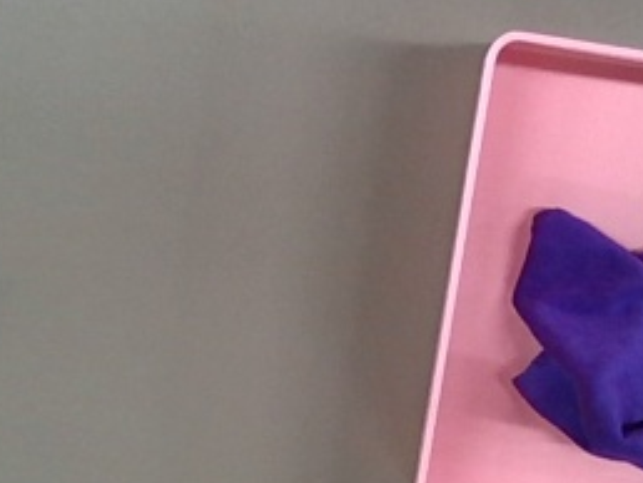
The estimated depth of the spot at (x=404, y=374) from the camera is 61 cm.
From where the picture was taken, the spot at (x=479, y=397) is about 61 cm away.
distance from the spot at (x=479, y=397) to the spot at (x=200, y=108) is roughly 25 cm
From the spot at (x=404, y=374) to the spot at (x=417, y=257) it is 8 cm.
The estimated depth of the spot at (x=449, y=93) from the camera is 57 cm.
